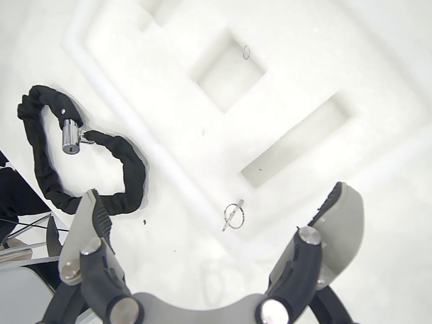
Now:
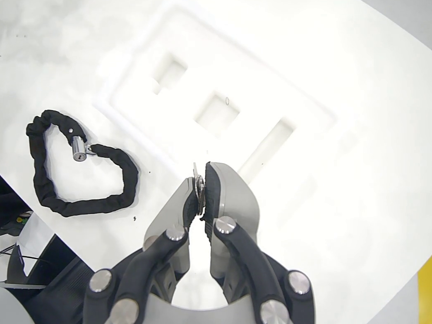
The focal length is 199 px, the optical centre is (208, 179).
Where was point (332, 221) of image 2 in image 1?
[417, 259]
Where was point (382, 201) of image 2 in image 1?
out of view
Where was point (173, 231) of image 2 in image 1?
moved
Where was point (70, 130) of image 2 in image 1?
[63, 111]
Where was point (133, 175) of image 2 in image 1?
[137, 172]
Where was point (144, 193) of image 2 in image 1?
[154, 194]
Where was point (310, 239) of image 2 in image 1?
[378, 279]
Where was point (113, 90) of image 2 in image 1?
[100, 54]
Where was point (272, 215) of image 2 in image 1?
hidden
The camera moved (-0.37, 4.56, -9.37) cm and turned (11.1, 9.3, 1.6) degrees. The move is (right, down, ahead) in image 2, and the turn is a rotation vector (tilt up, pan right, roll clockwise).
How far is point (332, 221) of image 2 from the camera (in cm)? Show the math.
Same point in image 1: (417, 259)
Lens distortion: too large to triangulate
Depth by eye ≈ 27.9 cm
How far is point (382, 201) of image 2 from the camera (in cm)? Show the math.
Same point in image 1: out of view, so can't triangulate
Depth by eye ≈ 26.6 cm
